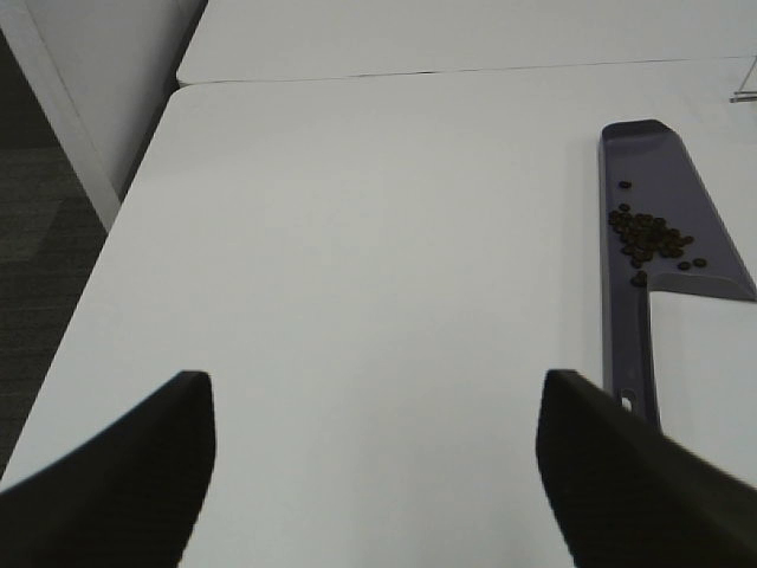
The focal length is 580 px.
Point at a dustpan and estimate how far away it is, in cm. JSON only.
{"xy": [649, 191], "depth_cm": 53.7}
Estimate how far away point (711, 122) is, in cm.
59.4
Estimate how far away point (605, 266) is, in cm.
47.3
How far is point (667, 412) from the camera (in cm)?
39.9
